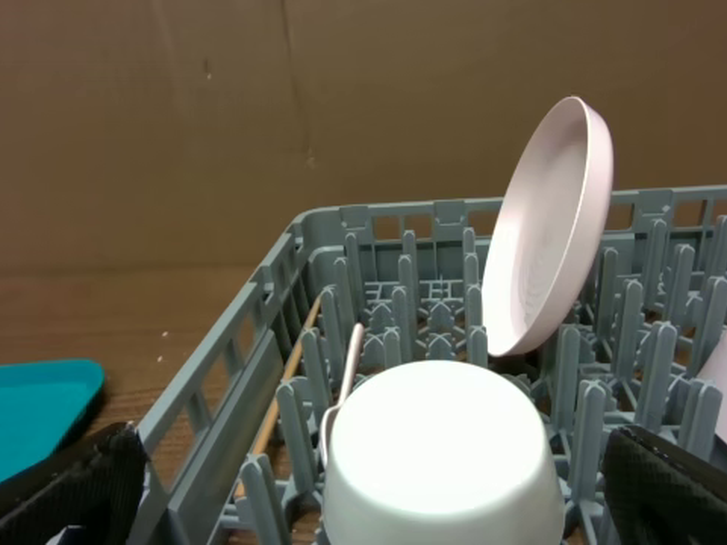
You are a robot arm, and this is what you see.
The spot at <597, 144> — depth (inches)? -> 10.1
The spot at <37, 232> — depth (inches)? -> 27.0
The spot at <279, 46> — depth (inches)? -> 21.5
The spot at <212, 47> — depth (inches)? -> 21.8
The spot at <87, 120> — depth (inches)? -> 23.9
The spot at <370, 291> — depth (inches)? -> 19.8
